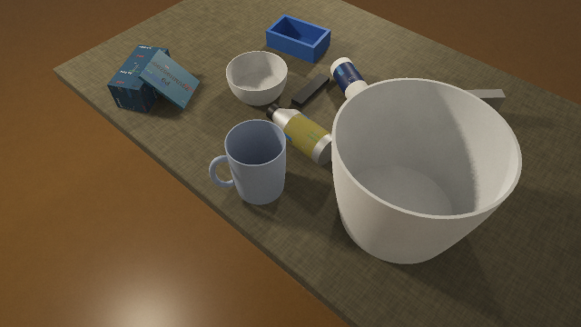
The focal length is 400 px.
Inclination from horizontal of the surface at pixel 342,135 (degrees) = 84
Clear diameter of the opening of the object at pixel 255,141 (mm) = 86
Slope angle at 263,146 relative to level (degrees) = 87
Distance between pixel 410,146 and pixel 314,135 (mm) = 158
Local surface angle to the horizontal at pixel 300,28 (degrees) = 90
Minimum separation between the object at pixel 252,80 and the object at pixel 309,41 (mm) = 72
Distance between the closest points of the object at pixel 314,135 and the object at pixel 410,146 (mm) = 40
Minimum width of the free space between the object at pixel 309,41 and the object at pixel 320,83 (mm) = 46
